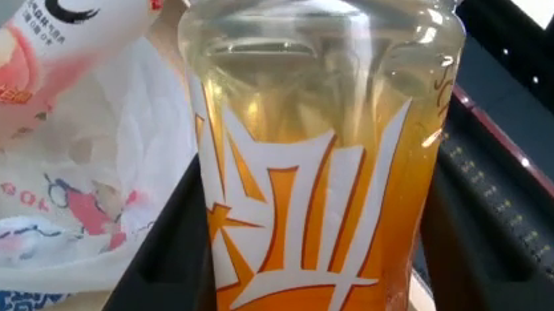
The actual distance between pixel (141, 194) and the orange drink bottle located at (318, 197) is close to 33.1 centimeters.
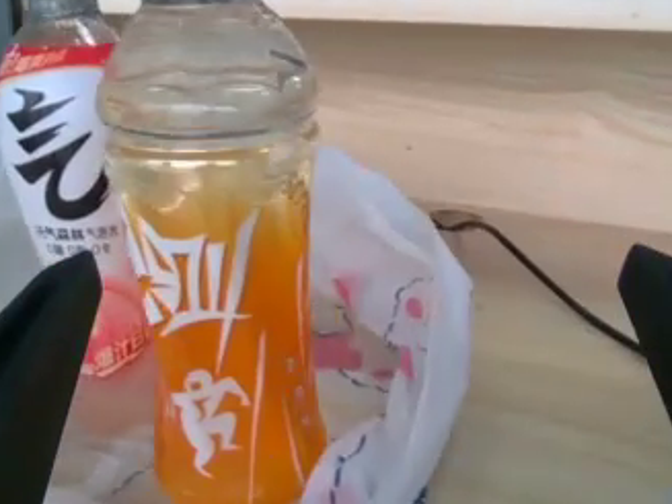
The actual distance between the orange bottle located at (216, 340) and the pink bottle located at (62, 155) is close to 9.7 centimeters.
